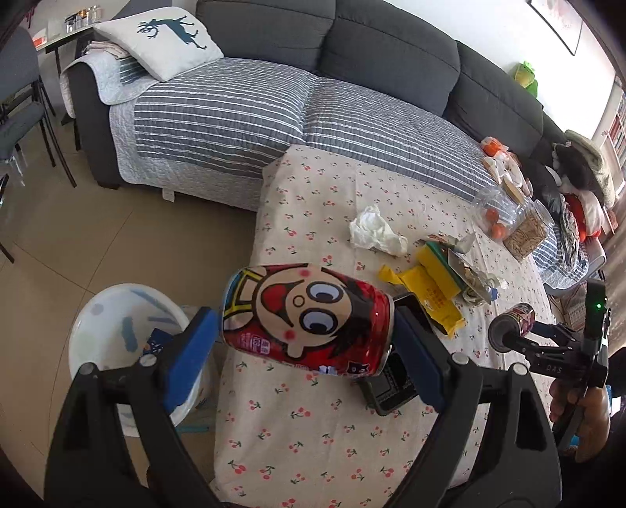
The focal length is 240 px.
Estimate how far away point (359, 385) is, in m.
0.222
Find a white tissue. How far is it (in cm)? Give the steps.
Pixel: (370, 230)
Opposite edges: (357, 216), (392, 255)
Apparent size = √((392 − 357)² + (255 − 216)²) = 52 px
Real size ≈ 7.7 cm
Depth = focal length × real size ÷ apparent size = 240 × 7.7 ÷ 52 = 35.5 cm
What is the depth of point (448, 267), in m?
0.291
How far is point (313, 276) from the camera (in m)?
0.119
